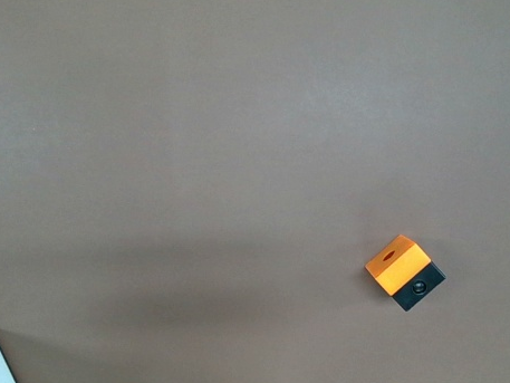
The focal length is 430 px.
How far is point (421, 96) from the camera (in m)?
0.607
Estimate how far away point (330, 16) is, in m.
0.589
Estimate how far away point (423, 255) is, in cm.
57.1
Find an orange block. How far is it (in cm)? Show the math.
Position in the image: (402, 259)
Edge pixels: (377, 281), (418, 245)
Span in the image = sqrt((418 - 377)^2 + (281 - 245)^2) = 55 px
Real span ≈ 7.2 cm
Depth = focal length * real span / span in the image = 430 * 7.2 / 55 = 56.3 cm
